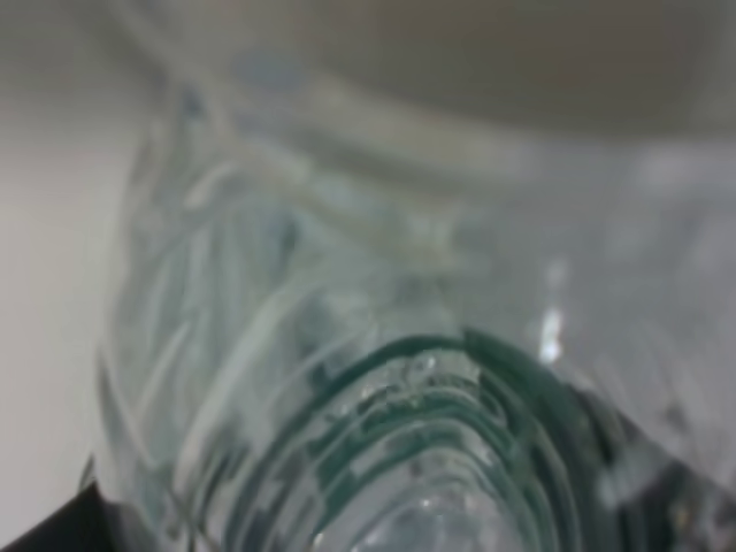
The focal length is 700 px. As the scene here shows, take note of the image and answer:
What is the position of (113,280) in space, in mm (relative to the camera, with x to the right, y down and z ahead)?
(-87, 1, 238)

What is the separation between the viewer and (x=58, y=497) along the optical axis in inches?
9.75

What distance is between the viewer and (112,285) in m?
0.237

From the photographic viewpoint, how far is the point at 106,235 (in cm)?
23.0

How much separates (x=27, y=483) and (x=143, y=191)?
0.105 metres

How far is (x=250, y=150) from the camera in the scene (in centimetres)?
26.0

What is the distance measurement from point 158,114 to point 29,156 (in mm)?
46

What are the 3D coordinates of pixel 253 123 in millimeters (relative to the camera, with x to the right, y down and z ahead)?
(-43, -57, 259)

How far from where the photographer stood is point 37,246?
21.1cm

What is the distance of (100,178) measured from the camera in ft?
0.724

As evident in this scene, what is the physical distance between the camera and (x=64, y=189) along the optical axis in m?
0.212

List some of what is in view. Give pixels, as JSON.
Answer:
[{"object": "bottle", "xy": [426, 450]}]

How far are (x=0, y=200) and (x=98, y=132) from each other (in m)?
0.034

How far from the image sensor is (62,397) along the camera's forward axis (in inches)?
9.24

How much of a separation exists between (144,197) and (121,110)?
0.032m
